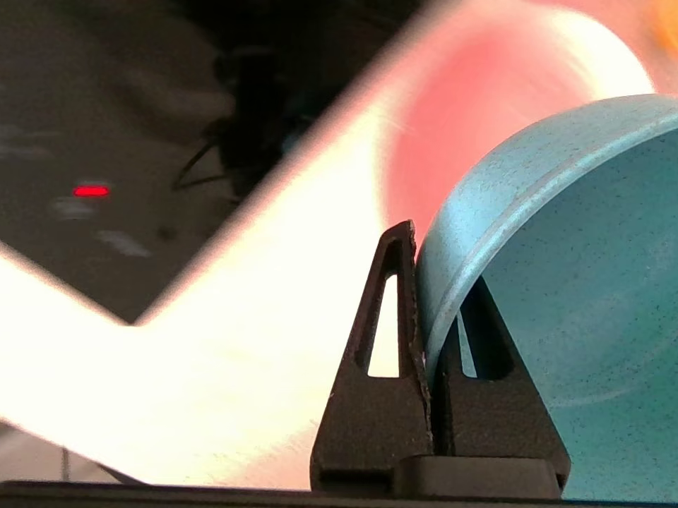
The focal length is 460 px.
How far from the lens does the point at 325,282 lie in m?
0.33

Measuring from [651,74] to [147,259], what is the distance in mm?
374

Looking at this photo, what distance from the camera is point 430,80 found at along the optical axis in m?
0.29

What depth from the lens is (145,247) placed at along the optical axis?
291mm

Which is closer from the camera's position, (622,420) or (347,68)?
(622,420)

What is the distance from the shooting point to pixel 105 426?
323 mm

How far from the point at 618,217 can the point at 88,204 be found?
0.27 metres

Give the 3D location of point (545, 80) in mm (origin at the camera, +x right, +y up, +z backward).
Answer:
(147, 124, -317)

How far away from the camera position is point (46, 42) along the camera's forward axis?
0.806 ft

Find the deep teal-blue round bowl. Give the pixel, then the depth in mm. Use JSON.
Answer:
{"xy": [626, 297], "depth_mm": 148}

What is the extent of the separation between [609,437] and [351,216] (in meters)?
0.21

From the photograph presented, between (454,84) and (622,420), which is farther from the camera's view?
(454,84)

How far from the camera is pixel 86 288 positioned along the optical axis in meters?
0.29

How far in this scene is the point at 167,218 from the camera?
0.29 meters

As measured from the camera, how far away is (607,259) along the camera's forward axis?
0.14 metres

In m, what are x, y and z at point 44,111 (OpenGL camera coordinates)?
(-0.156, 0.076, -0.254)

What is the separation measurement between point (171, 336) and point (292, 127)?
0.16 m
